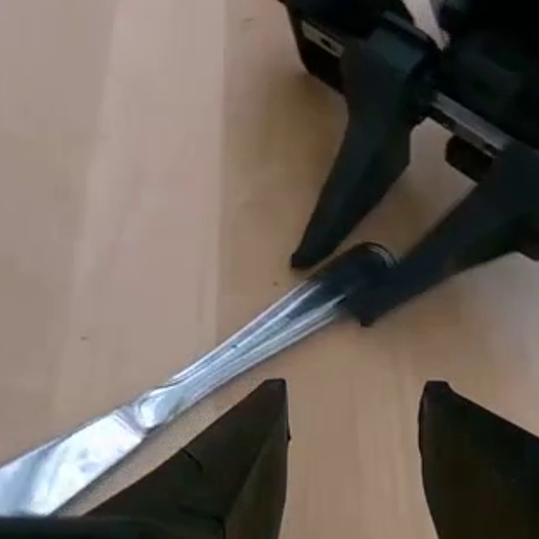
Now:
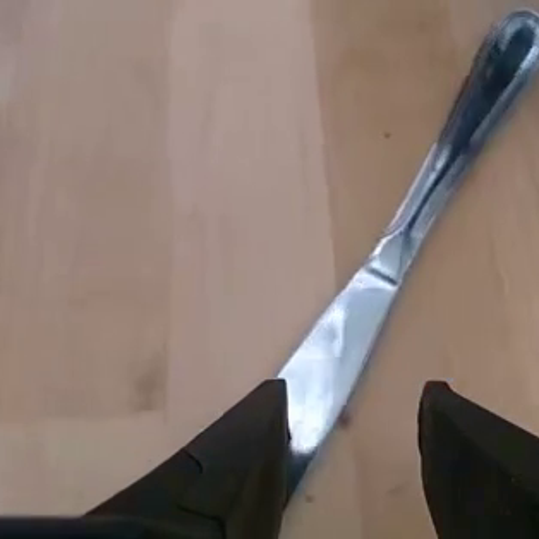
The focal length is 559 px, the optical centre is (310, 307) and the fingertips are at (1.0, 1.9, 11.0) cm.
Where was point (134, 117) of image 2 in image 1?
[42, 230]
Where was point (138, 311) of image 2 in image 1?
[13, 420]
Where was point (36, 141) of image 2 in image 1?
out of view
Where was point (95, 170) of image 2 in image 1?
out of view
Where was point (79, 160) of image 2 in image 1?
out of view
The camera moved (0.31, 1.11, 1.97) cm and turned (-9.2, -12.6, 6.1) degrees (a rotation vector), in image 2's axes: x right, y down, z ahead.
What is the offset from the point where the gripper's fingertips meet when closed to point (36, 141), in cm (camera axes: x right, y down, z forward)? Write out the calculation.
In image 1: out of view, so can't triangulate
Depth by eye ≈ 16.1 cm
Right of the camera = (x − centre x) × depth ÷ focal length = (36 − 310) × 16.1 ÷ 559 = -7.9 cm
Down from the camera = (y − centre y) × depth ÷ focal length = (141 − 307) × 16.1 ÷ 559 = -4.8 cm
Offset = (right, down, depth) − fingertips = (-7.9, -4.8, 16.1) − (1.0, 1.9, 11.0) = (-8.9, -6.7, 5.1) cm
Is that point where the fingertips would close? no
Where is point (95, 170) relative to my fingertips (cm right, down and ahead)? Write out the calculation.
In image 1: out of view, so can't triangulate
Depth by eye ≈ 15.9 cm
Right of the camera = (x − centre x) × depth ÷ focal length = (95 − 310) × 15.9 ÷ 559 = -6.1 cm
Down from the camera = (y − centre y) × depth ÷ focal length = (170 − 307) × 15.9 ÷ 559 = -3.9 cm
Offset = (right, down, depth) − fingertips = (-6.1, -3.9, 15.9) − (1.0, 1.9, 11.0) = (-7.1, -5.8, 4.9) cm
Is that point where the fingertips would close? no
